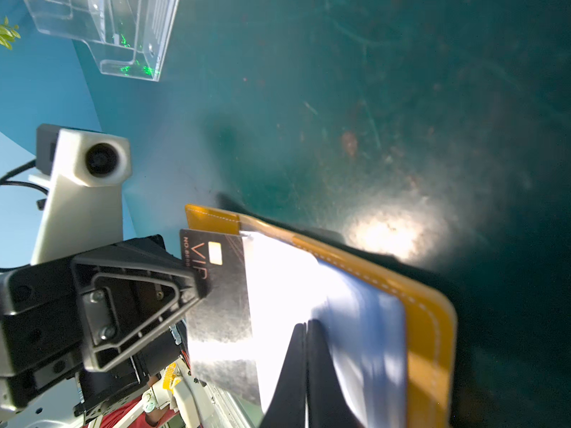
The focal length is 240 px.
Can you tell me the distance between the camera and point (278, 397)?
0.212 ft

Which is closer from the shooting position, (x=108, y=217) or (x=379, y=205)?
(x=379, y=205)

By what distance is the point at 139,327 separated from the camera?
143mm

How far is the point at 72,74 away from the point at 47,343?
607mm

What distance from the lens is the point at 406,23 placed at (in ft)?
0.151

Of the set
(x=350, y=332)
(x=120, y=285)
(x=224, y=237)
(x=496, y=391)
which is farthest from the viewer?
(x=120, y=285)

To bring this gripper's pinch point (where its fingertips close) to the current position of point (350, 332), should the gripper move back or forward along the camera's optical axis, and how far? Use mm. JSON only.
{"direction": "back", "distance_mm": 19}

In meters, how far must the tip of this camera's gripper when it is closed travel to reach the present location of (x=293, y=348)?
0.019

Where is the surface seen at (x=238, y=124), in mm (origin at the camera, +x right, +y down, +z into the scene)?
(-21, -38, 108)

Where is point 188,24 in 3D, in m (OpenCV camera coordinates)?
(-0.047, -0.087, 0.115)

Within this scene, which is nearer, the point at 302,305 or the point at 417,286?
the point at 417,286

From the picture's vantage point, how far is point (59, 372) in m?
0.143

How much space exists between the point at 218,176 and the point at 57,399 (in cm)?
40.1

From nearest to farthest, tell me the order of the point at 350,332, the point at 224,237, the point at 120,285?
the point at 350,332
the point at 224,237
the point at 120,285

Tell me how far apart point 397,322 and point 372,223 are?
0.025m

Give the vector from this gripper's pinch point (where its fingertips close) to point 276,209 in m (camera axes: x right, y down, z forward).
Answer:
(-0.009, -0.046, 0.008)

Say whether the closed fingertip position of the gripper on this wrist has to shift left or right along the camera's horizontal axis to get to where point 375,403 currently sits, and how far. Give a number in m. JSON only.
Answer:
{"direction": "right", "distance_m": 0.023}

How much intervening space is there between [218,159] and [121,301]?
0.093m

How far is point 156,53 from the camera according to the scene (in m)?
0.155

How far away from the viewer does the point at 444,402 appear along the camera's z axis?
6.4 centimetres

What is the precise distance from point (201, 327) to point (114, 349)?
0.153 feet

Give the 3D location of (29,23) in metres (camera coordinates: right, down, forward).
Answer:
(-0.488, -0.341, 0.470)

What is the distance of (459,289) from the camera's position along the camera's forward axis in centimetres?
5.5

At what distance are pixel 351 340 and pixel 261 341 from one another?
5.9 cm

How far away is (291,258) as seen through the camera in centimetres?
9.4

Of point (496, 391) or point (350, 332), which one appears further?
point (350, 332)

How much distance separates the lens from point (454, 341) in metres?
0.058
